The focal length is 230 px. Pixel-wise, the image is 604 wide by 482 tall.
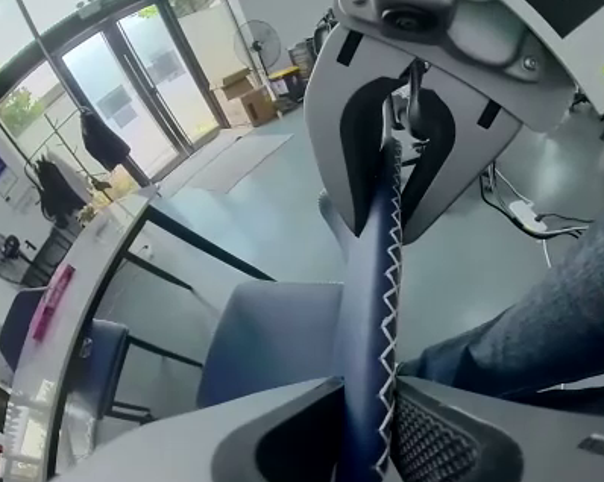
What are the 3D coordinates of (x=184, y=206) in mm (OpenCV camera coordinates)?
(-1257, -372, 2455)

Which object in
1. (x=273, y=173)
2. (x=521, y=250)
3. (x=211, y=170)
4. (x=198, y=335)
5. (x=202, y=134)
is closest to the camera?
(x=521, y=250)

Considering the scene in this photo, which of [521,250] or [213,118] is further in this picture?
[213,118]

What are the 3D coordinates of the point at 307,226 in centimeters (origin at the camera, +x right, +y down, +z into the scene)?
(3.1, -8.9, 144.2)

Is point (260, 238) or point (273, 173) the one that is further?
point (273, 173)

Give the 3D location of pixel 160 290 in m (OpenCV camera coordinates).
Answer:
(-1.073, 0.340, 1.653)

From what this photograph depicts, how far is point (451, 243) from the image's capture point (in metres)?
0.96

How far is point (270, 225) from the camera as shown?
5.236 feet

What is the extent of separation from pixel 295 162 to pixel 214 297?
1345 millimetres

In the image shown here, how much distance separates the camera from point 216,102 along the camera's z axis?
3.64 meters

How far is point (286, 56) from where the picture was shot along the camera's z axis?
11.963 ft

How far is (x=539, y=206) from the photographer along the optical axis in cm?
84.5

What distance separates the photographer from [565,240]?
68.0cm

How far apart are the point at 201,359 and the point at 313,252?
83.4 centimetres

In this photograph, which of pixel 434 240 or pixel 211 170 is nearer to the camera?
pixel 434 240

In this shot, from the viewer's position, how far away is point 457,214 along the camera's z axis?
104.9cm

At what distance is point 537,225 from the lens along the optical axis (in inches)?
30.95

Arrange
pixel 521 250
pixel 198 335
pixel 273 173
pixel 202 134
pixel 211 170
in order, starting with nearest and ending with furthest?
pixel 521 250, pixel 198 335, pixel 273 173, pixel 211 170, pixel 202 134

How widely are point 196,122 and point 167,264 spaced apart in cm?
286.1

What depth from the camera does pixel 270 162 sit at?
2286 mm

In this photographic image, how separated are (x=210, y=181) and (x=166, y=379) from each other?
205.3 centimetres

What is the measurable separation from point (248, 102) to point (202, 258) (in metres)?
2.62

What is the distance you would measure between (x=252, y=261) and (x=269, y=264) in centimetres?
13.7
